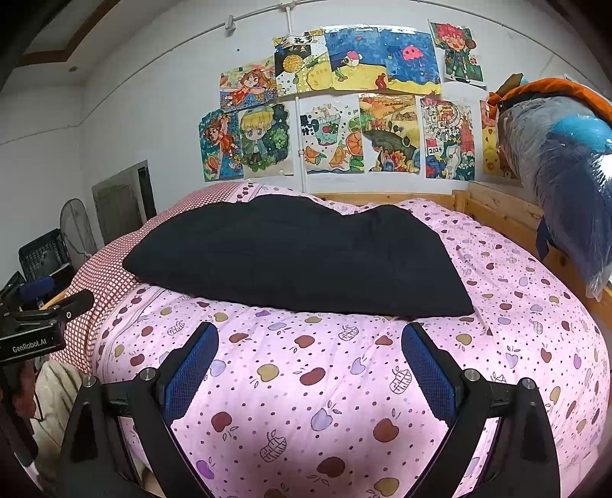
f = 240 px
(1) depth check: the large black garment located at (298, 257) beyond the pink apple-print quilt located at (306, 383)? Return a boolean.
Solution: true
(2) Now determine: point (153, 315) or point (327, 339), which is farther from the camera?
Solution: point (153, 315)
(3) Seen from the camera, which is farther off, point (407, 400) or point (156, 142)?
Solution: point (156, 142)
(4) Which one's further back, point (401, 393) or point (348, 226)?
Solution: point (348, 226)
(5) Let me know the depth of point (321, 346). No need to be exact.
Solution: 0.20 m
